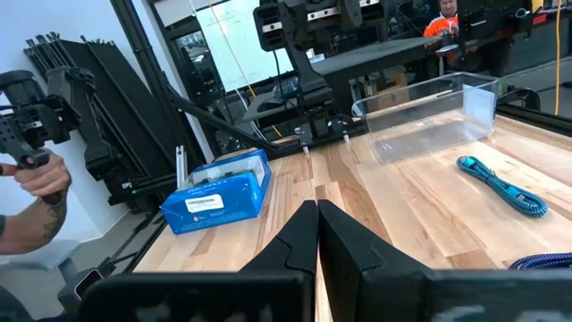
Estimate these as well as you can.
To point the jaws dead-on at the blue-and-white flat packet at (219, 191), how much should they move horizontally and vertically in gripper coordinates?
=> 0.137 m to the left, 0.171 m down.
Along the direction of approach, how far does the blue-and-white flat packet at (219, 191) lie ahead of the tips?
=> 0.353 m.
